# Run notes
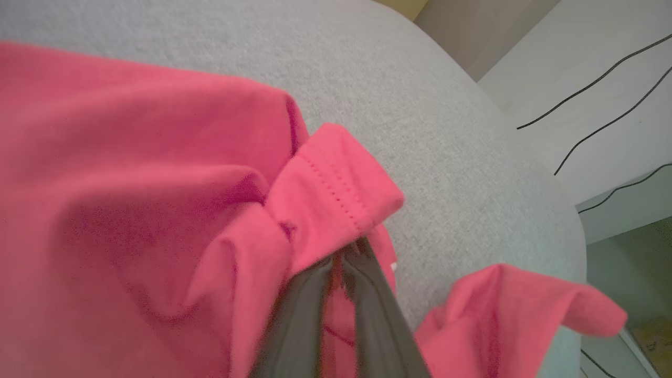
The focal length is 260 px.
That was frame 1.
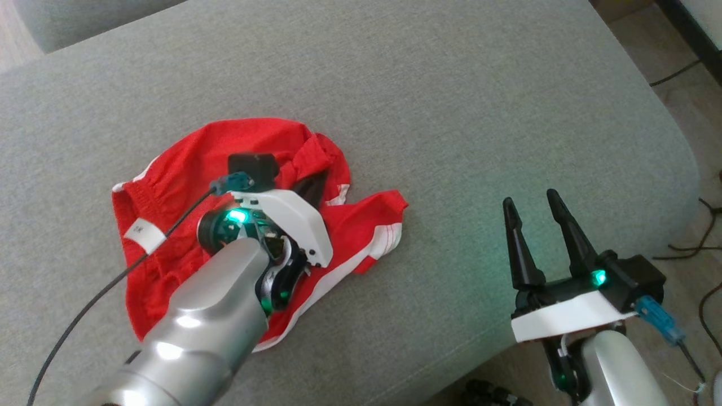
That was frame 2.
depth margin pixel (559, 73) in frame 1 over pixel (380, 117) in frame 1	475 millimetres
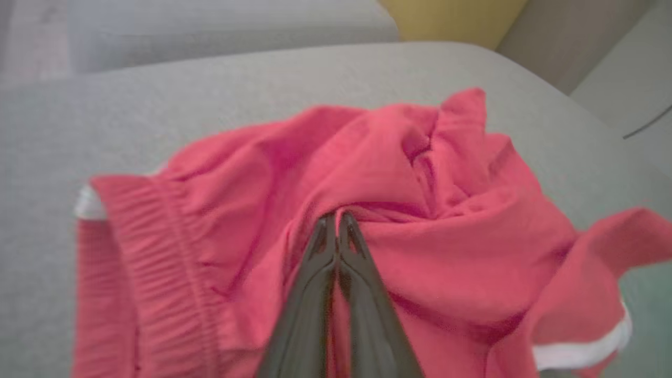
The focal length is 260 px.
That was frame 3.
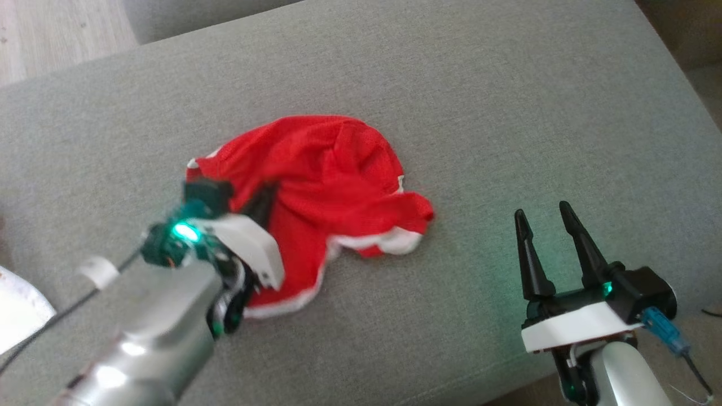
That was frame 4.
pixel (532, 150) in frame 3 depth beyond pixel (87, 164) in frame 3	123 millimetres
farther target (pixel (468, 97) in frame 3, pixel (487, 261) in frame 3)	pixel (468, 97) in frame 3
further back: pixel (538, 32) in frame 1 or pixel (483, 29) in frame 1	pixel (538, 32) in frame 1
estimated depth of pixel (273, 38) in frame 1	187 millimetres
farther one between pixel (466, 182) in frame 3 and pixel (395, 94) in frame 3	pixel (395, 94) in frame 3
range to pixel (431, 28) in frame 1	633 millimetres
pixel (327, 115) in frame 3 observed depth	135 millimetres
